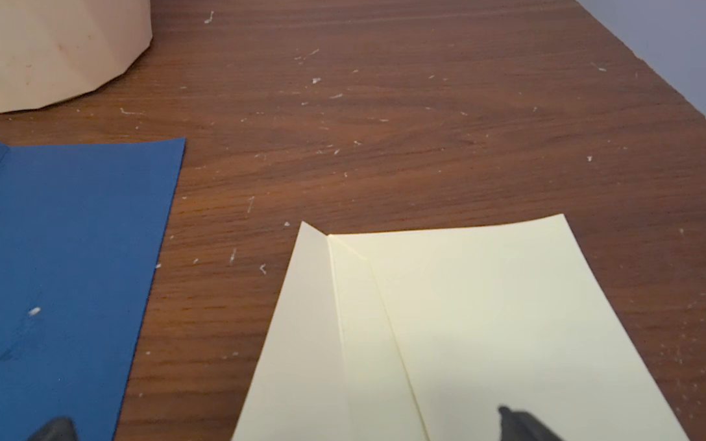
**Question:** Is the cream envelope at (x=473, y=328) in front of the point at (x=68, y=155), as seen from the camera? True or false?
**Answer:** True.

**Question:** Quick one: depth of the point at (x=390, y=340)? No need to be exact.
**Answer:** Its depth is about 20 cm.

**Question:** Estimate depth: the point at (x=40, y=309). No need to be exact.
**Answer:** Its depth is about 19 cm.

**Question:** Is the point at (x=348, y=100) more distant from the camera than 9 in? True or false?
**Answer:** True.

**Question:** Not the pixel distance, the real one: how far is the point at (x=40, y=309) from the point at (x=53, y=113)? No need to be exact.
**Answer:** Around 16 cm, point to point.

